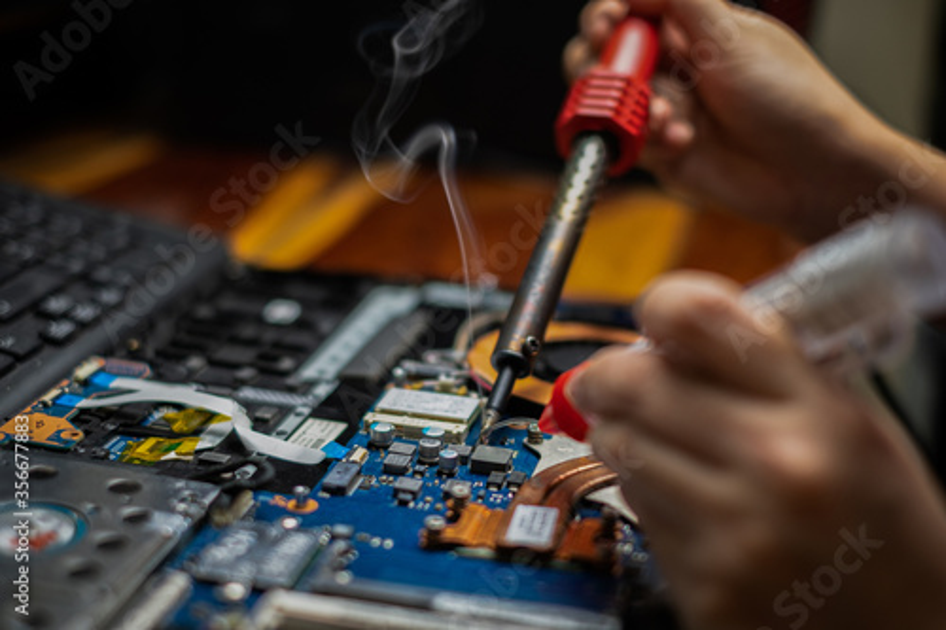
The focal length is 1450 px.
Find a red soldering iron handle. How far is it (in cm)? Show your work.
Pixel: (613, 95)
Opposite edges: (566, 157), (644, 19)
Size in the image = √((644 − 566)² + (157 − 19)²) = 159 px
Real size ≈ 5.3 cm
Depth = focal length × real size ÷ size in the image = 1450 × 5.3 ÷ 159 = 48.3 cm
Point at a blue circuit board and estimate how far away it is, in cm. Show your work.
Pixel: (403, 549)
Opposite edges: (199, 534), (646, 560)
Size in the image = √((646 − 199)² + (560 − 534)²) = 448 px
Real size ≈ 10.9 cm
Depth = focal length × real size ÷ size in the image = 1450 × 10.9 ÷ 448 = 35.3 cm
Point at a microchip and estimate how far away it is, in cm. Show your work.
Pixel: (426, 413)
Opposite edges: (366, 415), (477, 417)
Size in the image = √((477 − 366)² + (417 − 415)²) = 111 px
Real size ≈ 3.2 cm
Depth = focal length × real size ÷ size in the image = 1450 × 3.2 ÷ 111 = 41.8 cm
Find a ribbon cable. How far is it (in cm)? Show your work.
Pixel: (212, 405)
Opposite edges: (93, 377), (337, 456)
Size in the image = √((337 − 93)² + (456 − 377)²) = 256 px
Real size ≈ 7.4 cm
Depth = focal length × real size ÷ size in the image = 1450 × 7.4 ÷ 256 = 41.9 cm
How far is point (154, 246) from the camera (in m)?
0.528
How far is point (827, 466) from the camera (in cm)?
30.6
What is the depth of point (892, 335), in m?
0.310
